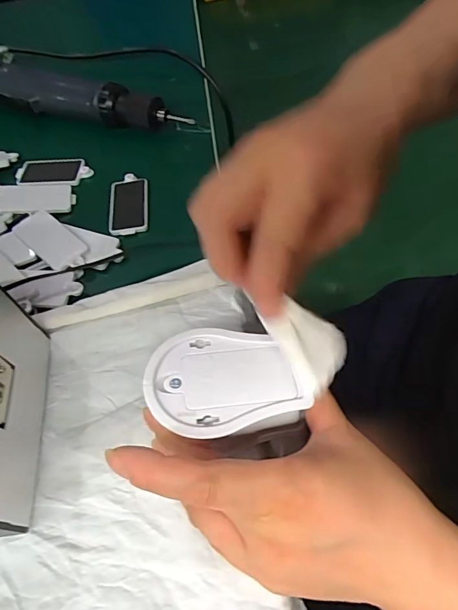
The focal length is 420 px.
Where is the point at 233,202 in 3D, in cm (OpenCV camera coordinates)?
(0.2, -4.9, 20.1)

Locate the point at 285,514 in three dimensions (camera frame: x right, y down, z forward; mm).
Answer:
(25, 92, 186)

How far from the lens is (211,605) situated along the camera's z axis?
219 mm

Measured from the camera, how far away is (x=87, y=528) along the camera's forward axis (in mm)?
244

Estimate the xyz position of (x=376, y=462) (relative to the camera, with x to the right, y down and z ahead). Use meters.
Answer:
(0.072, 0.078, 0.208)

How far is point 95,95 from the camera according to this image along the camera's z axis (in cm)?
41.5

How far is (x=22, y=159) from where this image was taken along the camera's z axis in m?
0.42

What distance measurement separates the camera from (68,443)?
269 millimetres

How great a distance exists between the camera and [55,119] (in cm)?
42.9

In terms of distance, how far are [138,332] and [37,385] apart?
0.08 meters

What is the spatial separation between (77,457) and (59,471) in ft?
0.04

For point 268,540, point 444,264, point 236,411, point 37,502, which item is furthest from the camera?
point 444,264

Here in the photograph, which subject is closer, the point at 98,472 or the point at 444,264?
the point at 98,472

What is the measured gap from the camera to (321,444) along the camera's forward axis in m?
0.21

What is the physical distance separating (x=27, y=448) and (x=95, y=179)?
25.0 cm

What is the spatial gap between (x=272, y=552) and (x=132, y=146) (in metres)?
0.37

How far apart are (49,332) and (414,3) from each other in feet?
7.27

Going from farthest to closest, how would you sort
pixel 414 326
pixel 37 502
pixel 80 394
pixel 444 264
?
pixel 444 264 → pixel 414 326 → pixel 80 394 → pixel 37 502

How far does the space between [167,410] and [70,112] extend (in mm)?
346

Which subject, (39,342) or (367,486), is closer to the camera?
(367,486)

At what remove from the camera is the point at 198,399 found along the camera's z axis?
0.23 meters

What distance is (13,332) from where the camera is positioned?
0.29 meters

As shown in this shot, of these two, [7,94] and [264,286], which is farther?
[7,94]
